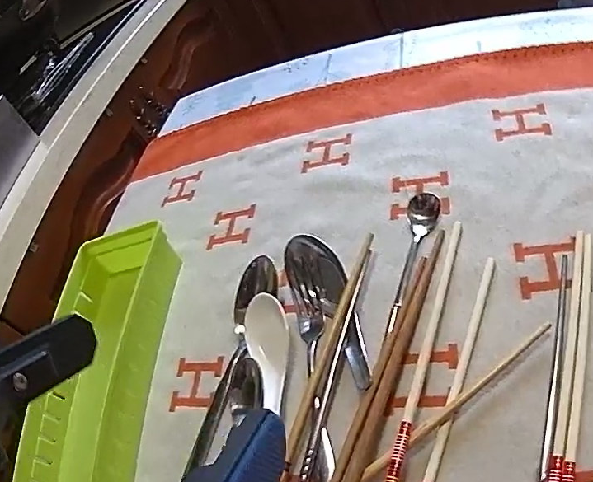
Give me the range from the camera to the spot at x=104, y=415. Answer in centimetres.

34 centimetres

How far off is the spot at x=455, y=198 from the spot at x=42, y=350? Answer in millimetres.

301 millimetres

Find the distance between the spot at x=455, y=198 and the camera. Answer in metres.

0.36 metres

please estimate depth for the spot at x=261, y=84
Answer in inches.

24 inches

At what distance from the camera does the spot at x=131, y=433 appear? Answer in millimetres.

358 millimetres

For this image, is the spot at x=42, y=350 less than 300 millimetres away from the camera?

Yep

